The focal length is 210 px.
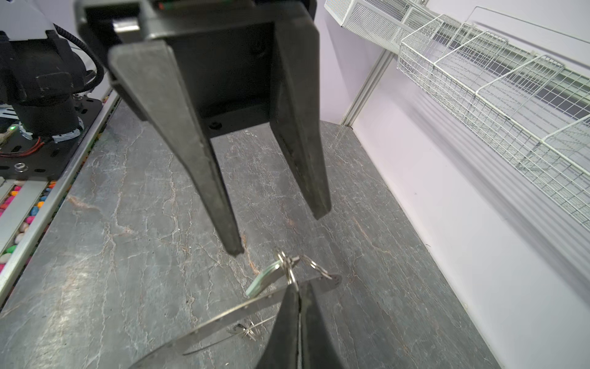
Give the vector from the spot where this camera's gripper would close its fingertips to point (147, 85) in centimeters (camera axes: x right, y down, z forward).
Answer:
(-5.3, -8.1, -2.3)

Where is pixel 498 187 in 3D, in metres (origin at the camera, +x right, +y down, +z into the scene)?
(0.428, 0.015, 0.437)

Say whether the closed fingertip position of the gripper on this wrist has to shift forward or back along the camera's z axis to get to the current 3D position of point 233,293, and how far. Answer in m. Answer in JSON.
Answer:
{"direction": "forward", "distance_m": 0.202}

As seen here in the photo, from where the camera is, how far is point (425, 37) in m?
0.554

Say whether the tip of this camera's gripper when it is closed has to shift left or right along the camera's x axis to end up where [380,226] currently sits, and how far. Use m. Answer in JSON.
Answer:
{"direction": "right", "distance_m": 0.208}

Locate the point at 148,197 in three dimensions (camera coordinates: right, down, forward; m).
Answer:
(-0.245, 0.027, 0.342)

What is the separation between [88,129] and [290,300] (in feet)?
1.617

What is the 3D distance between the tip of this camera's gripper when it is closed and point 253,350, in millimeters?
235

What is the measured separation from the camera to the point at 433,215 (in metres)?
0.540

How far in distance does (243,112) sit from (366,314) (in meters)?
0.374

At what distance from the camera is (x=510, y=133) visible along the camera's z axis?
0.310m

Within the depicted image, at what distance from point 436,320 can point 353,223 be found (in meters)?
0.226

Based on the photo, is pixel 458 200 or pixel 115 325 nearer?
pixel 115 325

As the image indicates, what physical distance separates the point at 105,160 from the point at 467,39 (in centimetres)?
79.3

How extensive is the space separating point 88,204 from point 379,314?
1.612 ft

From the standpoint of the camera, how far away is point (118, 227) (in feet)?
0.972

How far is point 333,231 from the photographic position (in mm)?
446

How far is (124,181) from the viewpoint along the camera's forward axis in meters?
0.344

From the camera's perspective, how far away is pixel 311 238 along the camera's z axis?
1.349 feet

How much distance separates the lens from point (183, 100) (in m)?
0.079

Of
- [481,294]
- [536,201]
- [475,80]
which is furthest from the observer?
[475,80]

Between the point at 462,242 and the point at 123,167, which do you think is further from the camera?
the point at 462,242

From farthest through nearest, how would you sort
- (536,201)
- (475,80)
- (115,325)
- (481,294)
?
(475,80), (481,294), (536,201), (115,325)

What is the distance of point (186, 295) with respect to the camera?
0.901ft

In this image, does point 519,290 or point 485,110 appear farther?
point 519,290

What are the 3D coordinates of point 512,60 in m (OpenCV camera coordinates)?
(0.432, -0.222, 0.412)

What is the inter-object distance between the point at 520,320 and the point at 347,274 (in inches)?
13.02
